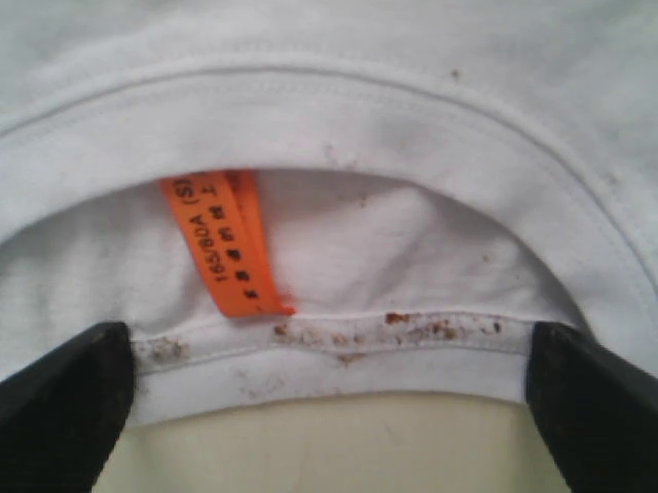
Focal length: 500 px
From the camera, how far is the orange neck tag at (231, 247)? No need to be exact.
About 10cm from the camera.
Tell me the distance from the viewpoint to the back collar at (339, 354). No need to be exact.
It's 12cm away.
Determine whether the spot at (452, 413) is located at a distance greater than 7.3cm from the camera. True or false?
true
